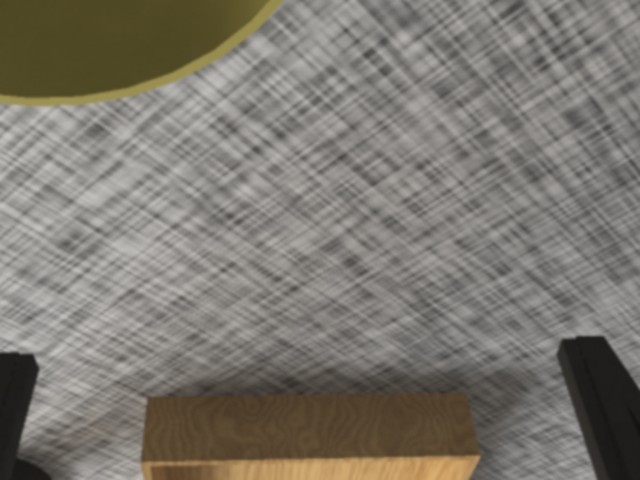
Relative to the camera, point [157, 360] sits at a depth of 433 millimeters.
The estimated depth of point [511, 49] from the camera is 291 millimeters.
Of point [26, 438] and point [478, 158], the one in front from the camera's view is point [478, 158].
Of the pair point [53, 252] and point [198, 471], the one farther out is point [198, 471].
The photo places point [134, 91] at a depth of 213 millimeters.
